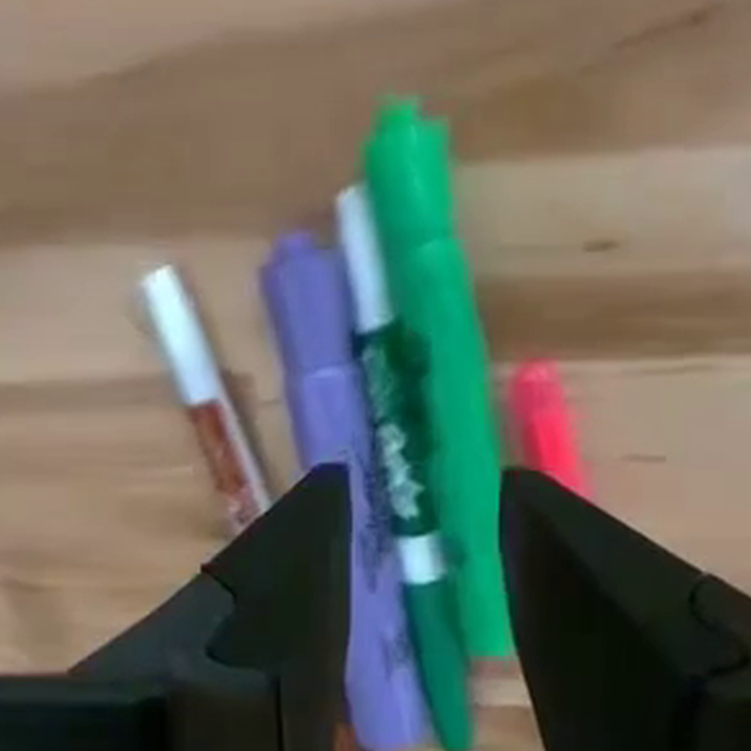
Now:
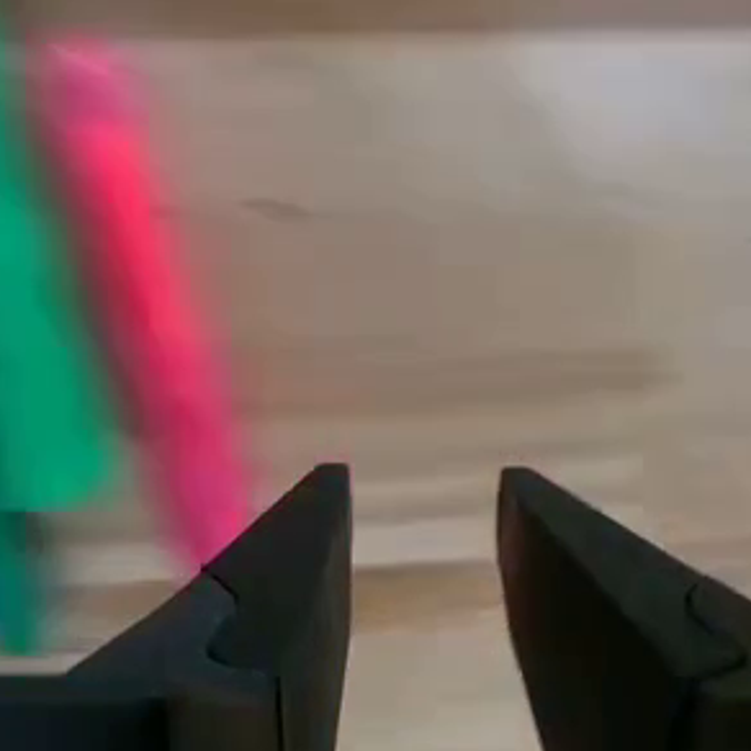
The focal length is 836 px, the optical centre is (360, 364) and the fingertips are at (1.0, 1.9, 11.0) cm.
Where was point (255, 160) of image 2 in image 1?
[642, 429]
